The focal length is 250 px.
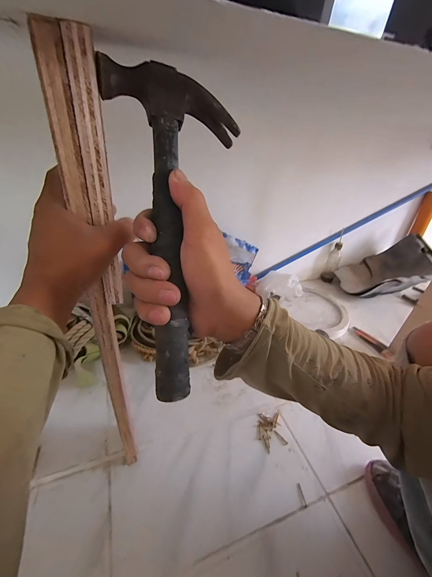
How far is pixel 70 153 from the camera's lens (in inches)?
8.15

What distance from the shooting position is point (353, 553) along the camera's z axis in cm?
44.3

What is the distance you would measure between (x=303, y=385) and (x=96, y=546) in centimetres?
48.3

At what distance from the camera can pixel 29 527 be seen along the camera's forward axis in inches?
16.60

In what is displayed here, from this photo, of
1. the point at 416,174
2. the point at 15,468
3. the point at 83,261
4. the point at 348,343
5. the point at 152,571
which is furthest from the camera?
the point at 416,174

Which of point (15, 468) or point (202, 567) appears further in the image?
point (202, 567)

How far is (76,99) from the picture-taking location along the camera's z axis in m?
0.189

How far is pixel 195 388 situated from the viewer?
0.660m

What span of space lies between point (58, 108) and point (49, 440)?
60.9 cm

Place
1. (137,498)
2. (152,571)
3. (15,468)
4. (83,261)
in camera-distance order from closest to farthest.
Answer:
(15,468) < (83,261) < (152,571) < (137,498)

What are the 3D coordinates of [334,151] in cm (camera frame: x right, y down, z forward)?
(50.8, -58.8, 105.4)

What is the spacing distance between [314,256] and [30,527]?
1165 mm

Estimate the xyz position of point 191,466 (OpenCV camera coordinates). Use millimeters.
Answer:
(-54, 385, 533)

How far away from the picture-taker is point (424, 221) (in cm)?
112.0

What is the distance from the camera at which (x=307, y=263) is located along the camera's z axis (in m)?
1.129

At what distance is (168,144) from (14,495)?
25.6cm

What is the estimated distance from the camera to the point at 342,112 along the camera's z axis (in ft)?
2.784

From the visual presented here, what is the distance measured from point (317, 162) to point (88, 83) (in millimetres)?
1158

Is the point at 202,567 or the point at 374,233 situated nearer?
the point at 202,567

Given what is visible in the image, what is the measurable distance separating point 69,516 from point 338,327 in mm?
849

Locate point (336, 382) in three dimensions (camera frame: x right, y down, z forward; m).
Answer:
(0.125, 0.097, 0.253)

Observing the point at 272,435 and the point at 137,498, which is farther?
the point at 272,435

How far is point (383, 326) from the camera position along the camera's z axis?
90.2 centimetres
